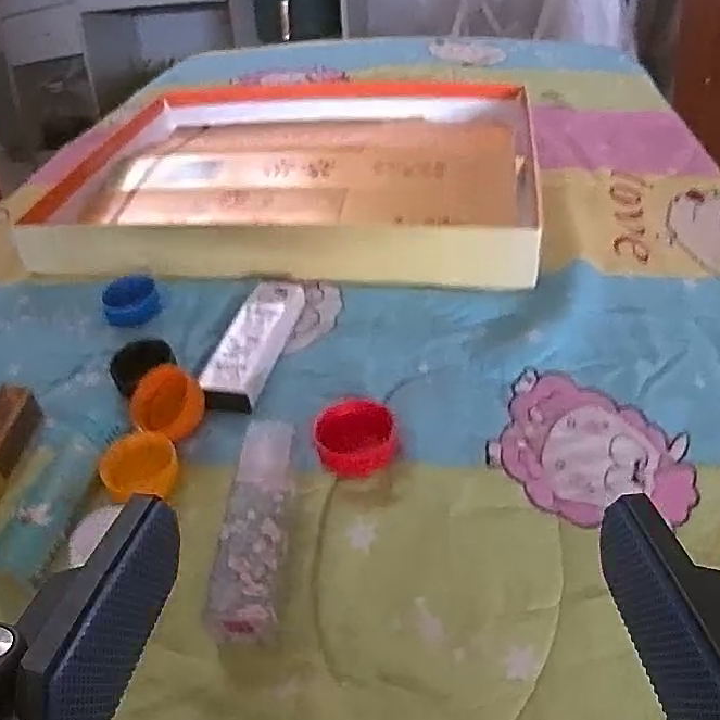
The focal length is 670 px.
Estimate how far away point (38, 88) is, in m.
1.944
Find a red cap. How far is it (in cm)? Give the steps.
Location: (356, 437)
Edge pixels: (313, 443), (398, 434)
Size in the image = sqrt((398 - 313)**2 + (443 - 434)**2) = 85 px
Real size ~ 3.2 cm
Distance = focal length * real size / size in the image = 670 * 3.2 / 85 = 25.2 cm
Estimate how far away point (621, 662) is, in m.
0.173
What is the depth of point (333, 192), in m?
0.403
